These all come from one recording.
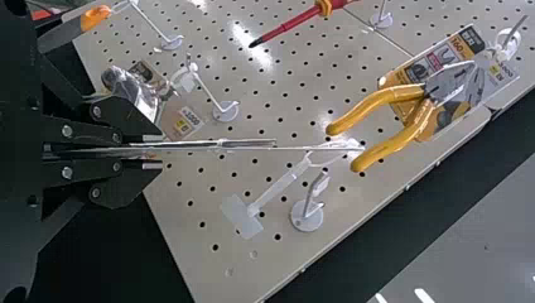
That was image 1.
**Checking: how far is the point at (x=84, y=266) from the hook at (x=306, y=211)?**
Approximately 24.6 cm.

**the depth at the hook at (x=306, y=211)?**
Approximately 26.2 cm.

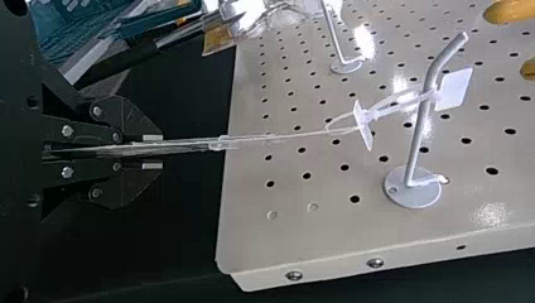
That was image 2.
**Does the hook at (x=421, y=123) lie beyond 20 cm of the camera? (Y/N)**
N.

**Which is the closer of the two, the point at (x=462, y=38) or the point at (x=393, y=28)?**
The point at (x=462, y=38).

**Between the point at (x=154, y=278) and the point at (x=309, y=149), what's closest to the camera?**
The point at (x=154, y=278).

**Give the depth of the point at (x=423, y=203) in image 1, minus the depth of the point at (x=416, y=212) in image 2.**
15.1 cm.

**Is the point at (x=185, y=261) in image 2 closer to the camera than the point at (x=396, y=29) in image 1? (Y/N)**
Y.

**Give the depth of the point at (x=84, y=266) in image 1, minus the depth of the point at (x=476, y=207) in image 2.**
12.9 cm.

